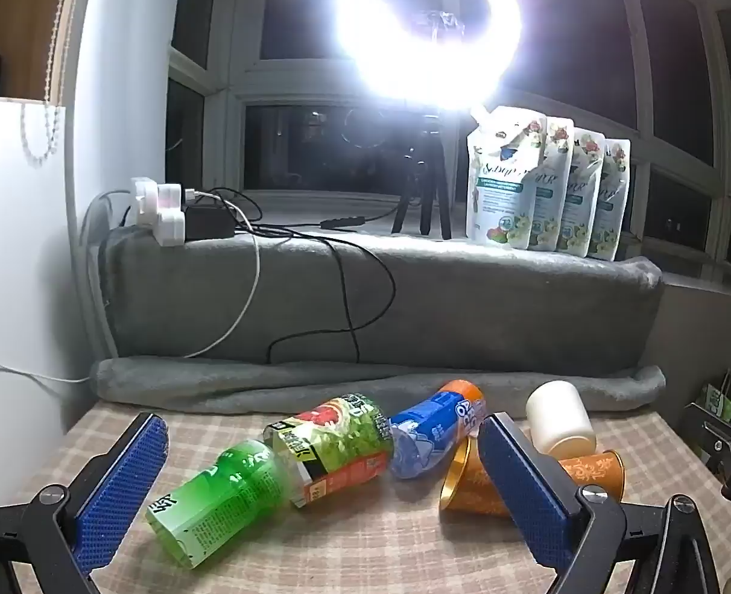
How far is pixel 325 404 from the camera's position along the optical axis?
12.85 inches

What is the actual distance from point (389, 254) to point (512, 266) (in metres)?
0.156

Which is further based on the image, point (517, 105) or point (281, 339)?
point (517, 105)

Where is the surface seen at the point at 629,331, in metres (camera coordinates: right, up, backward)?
(0.423, -0.050, -0.478)

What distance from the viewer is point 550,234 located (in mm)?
557

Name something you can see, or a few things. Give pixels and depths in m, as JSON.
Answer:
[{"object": "green-and-red bottle", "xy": [337, 444], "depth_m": 0.287}, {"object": "blue-orange can", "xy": [436, 429], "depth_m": 0.333}, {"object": "orange cups", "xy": [476, 483], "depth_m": 0.274}, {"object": "green bottle", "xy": [216, 502], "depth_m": 0.224}, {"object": "white cup", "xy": [560, 417], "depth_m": 0.345}]

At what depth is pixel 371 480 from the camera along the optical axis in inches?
13.27

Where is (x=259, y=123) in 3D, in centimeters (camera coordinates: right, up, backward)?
(-32.9, 56.5, -107.5)

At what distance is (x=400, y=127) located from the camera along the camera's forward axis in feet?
3.652

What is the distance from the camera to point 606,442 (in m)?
0.387

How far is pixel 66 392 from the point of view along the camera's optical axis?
14.51 inches

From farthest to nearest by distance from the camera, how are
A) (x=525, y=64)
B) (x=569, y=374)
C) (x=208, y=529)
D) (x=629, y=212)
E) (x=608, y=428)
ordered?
(x=629, y=212) > (x=525, y=64) > (x=569, y=374) > (x=608, y=428) > (x=208, y=529)

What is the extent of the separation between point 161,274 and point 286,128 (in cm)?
86.0

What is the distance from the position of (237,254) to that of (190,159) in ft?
2.526

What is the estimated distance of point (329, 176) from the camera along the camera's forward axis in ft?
3.792

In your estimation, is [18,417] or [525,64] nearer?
[18,417]

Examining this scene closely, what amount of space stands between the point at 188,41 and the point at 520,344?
1069 millimetres

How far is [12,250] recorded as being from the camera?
0.267 meters
